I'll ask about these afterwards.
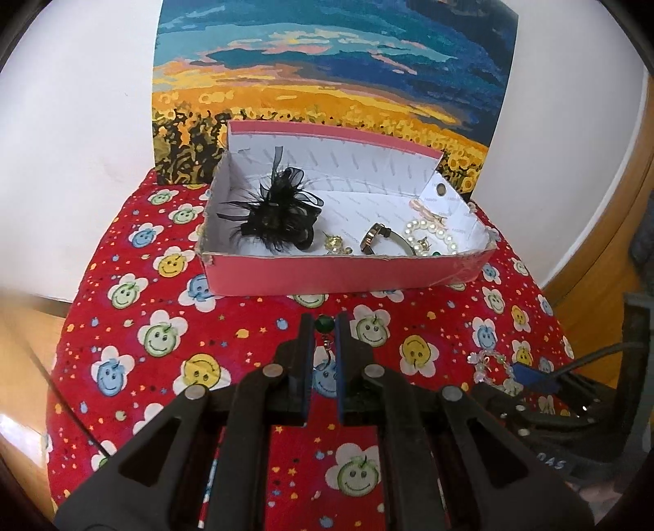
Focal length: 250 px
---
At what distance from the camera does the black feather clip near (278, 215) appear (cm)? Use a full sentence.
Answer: Seen from the camera, the black feather clip near (278, 215) lies at a depth of 18.9 centimeters.
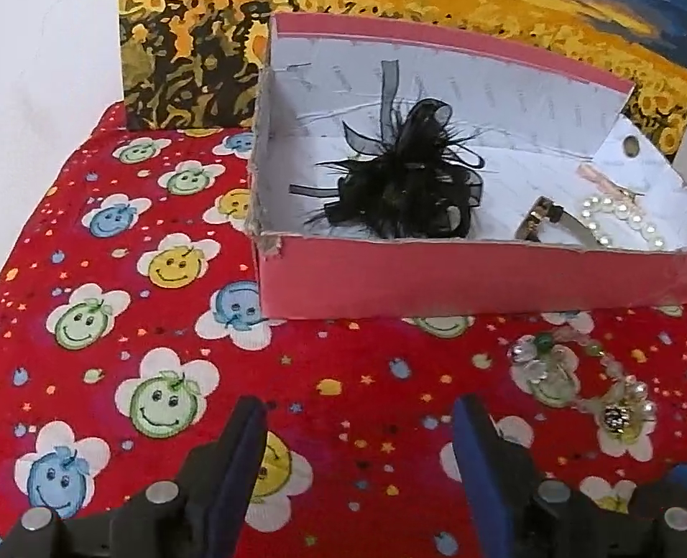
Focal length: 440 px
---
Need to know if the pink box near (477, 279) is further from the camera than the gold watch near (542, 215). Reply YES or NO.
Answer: NO.
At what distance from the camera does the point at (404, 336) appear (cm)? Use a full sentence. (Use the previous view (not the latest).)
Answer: The picture puts the point at (404, 336) at a depth of 19.1 centimeters.
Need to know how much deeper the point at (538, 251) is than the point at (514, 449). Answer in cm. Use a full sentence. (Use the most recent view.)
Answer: The point at (538, 251) is farther from the camera than the point at (514, 449) by 7.6 centimeters.
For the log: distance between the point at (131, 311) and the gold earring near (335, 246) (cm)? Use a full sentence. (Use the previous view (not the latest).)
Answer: The point at (131, 311) and the gold earring near (335, 246) are 19.4 centimeters apart.
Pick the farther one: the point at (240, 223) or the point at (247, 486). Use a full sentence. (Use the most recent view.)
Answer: Between the point at (240, 223) and the point at (247, 486), the more distant from the lens is the point at (240, 223).
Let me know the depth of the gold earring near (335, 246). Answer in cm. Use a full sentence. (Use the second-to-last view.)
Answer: The gold earring near (335, 246) sits 23.9 centimeters from the camera.
